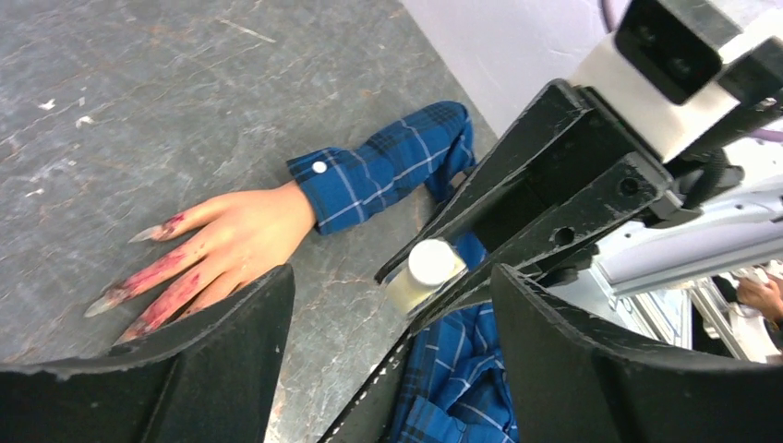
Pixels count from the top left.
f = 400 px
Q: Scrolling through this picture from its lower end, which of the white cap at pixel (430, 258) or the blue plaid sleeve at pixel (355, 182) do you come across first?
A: The white cap
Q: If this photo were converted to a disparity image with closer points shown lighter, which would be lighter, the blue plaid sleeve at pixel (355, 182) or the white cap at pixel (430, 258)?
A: The white cap
